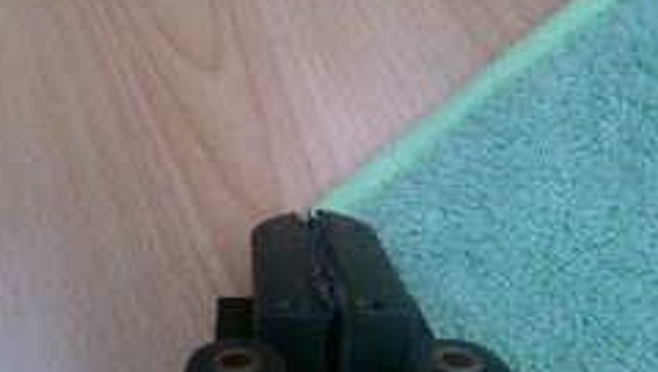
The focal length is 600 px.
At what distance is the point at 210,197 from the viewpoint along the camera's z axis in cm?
12.5

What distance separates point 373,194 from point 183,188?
4.0 centimetres

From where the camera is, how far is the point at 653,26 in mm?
147

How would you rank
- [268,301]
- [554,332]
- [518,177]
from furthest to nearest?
[518,177]
[554,332]
[268,301]

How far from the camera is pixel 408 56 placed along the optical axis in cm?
14.2

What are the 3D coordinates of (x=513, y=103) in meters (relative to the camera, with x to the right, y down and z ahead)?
(0.039, -0.018, 0.137)

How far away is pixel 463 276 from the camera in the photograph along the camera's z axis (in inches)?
4.62

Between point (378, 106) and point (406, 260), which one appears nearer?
point (406, 260)

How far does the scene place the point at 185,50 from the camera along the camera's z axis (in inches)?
5.56

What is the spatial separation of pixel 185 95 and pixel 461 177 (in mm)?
63

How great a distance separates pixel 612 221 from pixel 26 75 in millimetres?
133

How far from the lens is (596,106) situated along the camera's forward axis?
0.449 feet

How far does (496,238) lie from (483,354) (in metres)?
0.054

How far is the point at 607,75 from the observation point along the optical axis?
140 millimetres

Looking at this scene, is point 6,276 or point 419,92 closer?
point 6,276

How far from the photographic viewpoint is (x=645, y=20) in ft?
0.482

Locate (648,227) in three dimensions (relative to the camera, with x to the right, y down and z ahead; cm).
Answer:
(6.2, 0.8, 12.5)

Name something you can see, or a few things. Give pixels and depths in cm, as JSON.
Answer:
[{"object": "cloth", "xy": [637, 199], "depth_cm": 12.8}]
